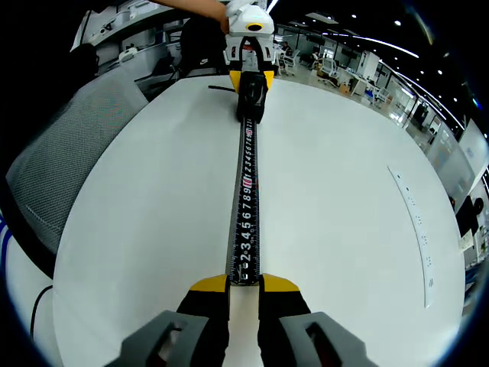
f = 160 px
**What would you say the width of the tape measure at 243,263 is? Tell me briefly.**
From the image, the width of the tape measure at 243,263 is estimated at 24 mm.

